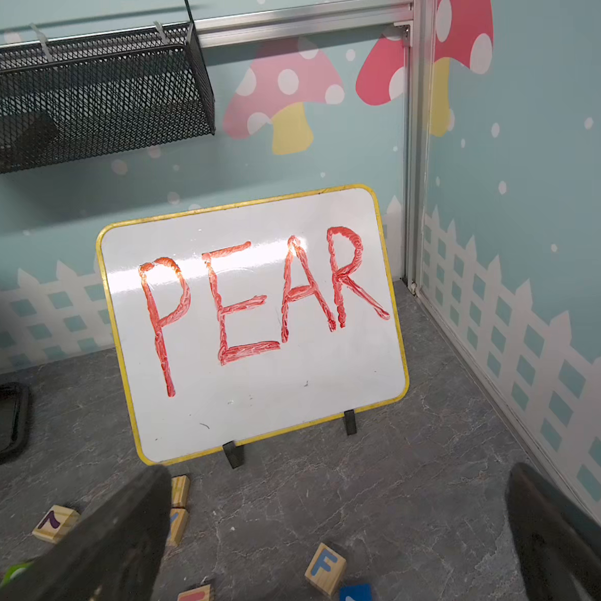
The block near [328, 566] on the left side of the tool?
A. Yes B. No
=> A
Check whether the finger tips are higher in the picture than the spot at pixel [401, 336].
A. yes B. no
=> B
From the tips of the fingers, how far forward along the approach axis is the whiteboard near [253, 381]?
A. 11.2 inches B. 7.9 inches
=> A
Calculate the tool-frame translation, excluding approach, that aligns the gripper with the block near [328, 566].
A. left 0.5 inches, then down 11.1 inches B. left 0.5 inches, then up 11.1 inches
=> A
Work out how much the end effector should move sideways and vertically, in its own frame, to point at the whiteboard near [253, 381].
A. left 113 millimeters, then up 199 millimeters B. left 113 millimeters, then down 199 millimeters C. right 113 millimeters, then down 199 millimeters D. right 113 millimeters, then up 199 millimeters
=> B
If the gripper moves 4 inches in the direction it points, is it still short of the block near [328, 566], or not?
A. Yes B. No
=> A
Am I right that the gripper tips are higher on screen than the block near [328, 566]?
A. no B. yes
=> B
